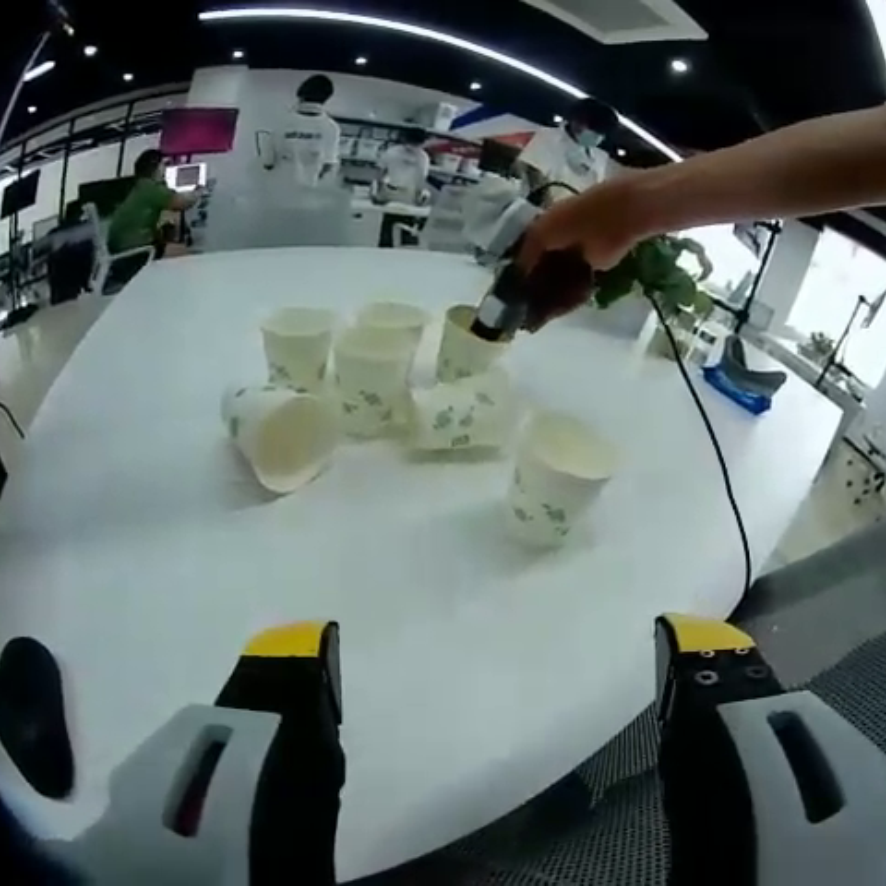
What's your best estimate of how long the white paper cup at (371,359) is?
Answer: 9.6 cm
depth from camera for the white paper cup at (371,359)
Answer: 28.4 cm
